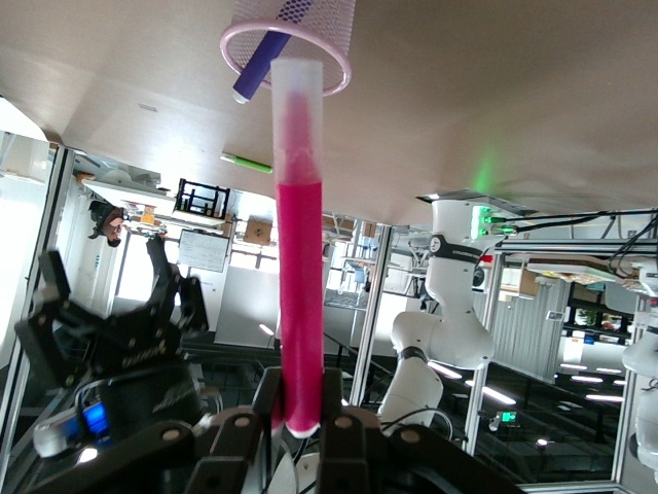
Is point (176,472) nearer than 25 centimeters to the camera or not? yes
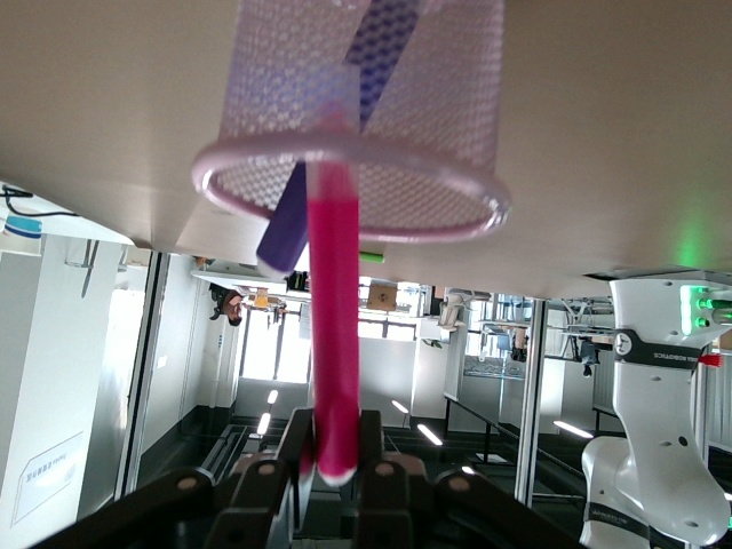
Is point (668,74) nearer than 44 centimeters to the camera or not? yes
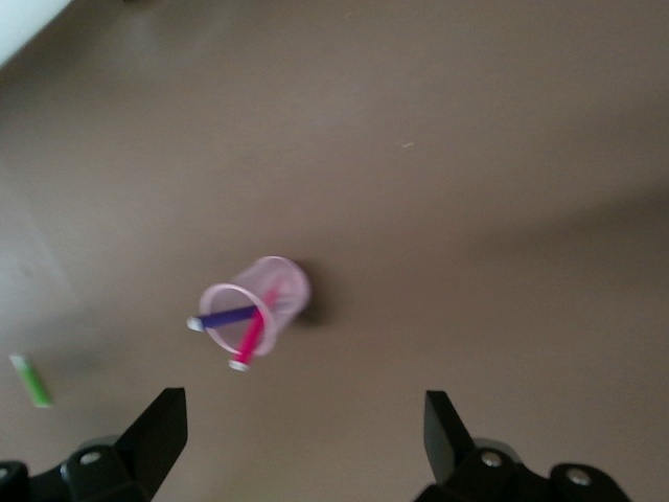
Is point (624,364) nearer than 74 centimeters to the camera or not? yes
